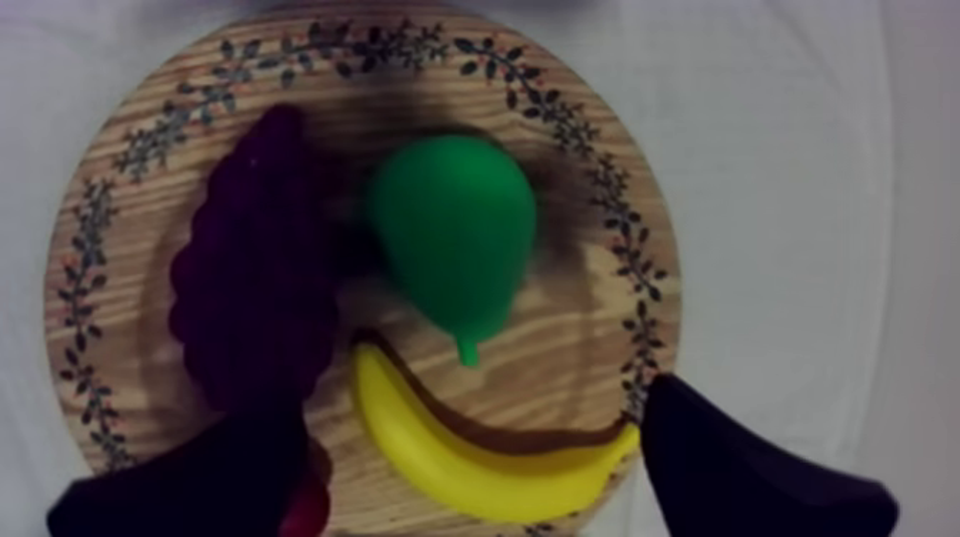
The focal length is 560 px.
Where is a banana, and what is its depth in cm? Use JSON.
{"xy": [486, 456], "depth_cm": 24.0}
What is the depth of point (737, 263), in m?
0.29
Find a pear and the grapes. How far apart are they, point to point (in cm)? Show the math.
Pear: pixel (455, 236), depth: about 19.3 cm
Grapes: pixel (250, 286), depth: about 17.7 cm
Gap in the image plane: about 7.2 cm
Depth gap = 19.3 - 17.7 = 1.6 cm
Distance = sqrt(gap in the image plane^2 + depth gap^2) = sqrt(7.2^2 + 1.6^2) = 7.4 cm
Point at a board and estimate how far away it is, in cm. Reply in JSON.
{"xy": [615, 186], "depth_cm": 24.7}
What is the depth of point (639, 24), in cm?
24.1
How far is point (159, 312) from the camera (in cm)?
20.7
